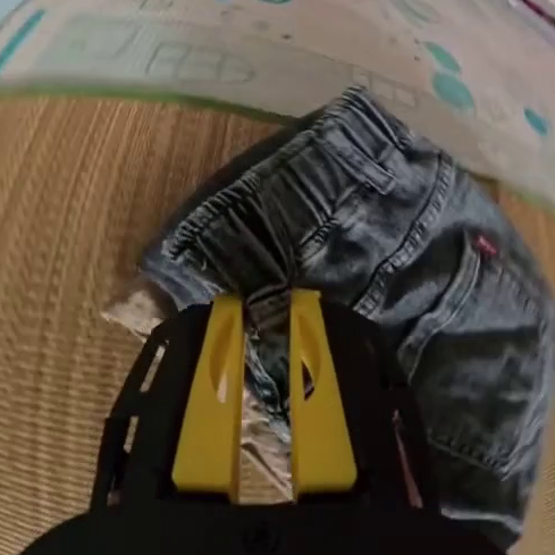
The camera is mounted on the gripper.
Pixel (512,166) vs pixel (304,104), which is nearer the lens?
pixel (304,104)
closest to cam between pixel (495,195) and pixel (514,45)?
pixel (495,195)
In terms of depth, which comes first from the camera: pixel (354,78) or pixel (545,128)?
pixel (354,78)
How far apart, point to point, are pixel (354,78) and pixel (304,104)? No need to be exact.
14 centimeters
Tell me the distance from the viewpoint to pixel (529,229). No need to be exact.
51 centimeters
